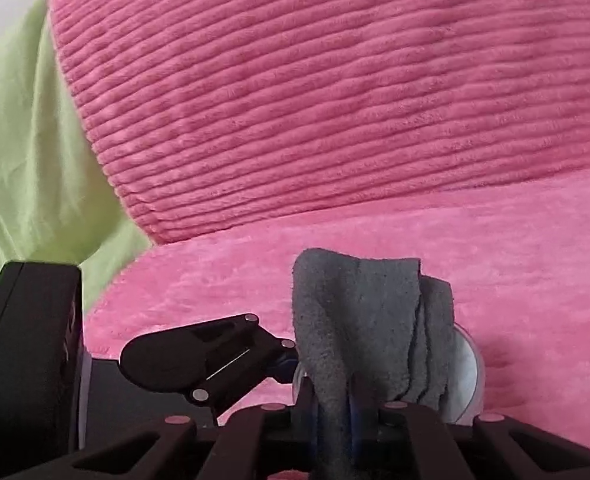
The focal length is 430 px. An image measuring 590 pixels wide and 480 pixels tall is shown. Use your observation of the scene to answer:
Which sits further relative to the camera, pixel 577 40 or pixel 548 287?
pixel 577 40

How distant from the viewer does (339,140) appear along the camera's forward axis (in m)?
0.479

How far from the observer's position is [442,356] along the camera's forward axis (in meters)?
0.154

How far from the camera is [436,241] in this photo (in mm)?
412

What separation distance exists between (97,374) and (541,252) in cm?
35.1

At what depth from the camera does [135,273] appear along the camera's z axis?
0.563 metres

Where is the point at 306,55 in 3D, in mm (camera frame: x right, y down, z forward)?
(9, -198, 444)

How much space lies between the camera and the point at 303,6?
1.382ft

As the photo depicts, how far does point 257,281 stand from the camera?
43.8cm

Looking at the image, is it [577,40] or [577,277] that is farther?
[577,40]

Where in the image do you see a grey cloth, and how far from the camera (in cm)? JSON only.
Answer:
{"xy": [361, 310], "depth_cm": 15.0}

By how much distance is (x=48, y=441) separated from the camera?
98 mm

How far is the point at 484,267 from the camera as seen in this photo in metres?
0.354

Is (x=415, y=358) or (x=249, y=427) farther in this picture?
(x=415, y=358)

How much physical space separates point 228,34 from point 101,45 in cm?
17.5

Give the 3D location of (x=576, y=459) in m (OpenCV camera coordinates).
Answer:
(0.050, 0.038, 0.060)

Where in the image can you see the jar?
[465, 369]

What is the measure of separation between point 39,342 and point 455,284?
31.3cm

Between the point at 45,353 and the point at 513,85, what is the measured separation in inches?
18.68
